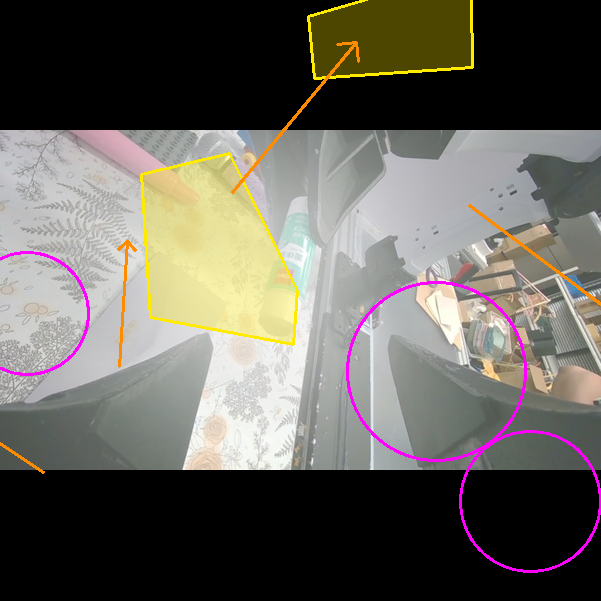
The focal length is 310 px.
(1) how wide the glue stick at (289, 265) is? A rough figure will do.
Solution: 2 cm
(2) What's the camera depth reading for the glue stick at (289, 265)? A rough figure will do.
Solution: 14 cm
